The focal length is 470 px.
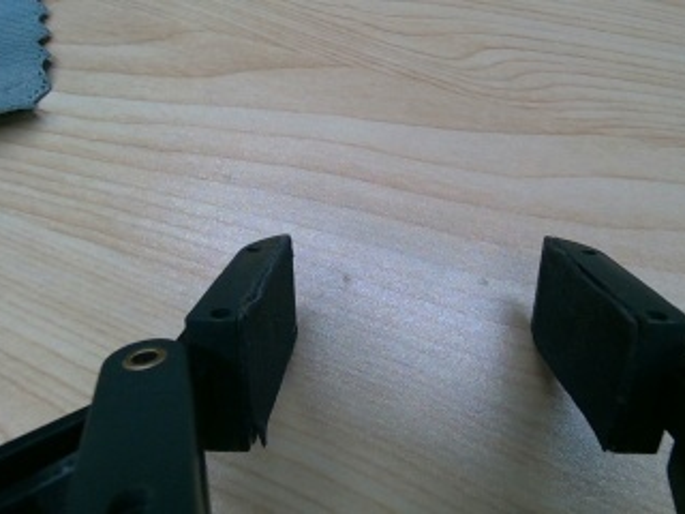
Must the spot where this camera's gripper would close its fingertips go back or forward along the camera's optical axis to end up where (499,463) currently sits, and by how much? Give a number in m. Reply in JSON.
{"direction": "back", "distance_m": 0.021}

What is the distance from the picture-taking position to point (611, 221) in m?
0.116

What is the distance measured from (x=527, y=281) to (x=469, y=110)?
0.059 meters

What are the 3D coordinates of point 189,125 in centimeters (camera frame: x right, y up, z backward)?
(-4.5, 3.9, -14.2)

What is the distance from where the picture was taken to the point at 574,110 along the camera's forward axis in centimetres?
13.7

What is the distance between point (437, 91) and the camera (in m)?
0.143

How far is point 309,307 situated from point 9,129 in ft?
0.360

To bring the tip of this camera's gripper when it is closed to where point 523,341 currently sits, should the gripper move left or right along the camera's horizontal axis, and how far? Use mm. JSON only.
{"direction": "right", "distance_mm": 23}

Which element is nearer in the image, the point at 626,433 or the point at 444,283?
the point at 626,433

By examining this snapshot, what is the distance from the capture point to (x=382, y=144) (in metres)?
0.134

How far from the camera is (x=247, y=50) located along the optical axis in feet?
0.519

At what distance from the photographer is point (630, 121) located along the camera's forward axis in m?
0.133

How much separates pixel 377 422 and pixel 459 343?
0.025 meters

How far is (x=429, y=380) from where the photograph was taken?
0.100 m

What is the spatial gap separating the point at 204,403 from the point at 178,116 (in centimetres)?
10.4

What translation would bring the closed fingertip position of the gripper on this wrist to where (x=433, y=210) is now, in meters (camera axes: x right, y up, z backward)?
(0.007, 0.019, -0.010)

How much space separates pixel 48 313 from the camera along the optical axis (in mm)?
114

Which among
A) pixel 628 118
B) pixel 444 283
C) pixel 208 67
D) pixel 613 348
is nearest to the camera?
pixel 613 348

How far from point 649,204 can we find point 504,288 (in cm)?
4.9

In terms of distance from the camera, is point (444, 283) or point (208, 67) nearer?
point (444, 283)

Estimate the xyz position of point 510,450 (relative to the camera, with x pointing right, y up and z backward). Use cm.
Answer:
(3.4, -3.9, -9.2)

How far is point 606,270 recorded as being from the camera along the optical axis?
0.075 metres

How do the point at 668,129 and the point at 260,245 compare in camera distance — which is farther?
the point at 668,129

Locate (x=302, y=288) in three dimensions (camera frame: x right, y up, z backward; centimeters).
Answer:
(-0.9, -0.7, -11.3)

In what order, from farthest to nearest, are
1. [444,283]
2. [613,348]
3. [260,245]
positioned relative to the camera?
1. [444,283]
2. [260,245]
3. [613,348]

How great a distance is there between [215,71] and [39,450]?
125mm

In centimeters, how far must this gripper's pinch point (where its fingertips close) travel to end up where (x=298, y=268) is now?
2.9
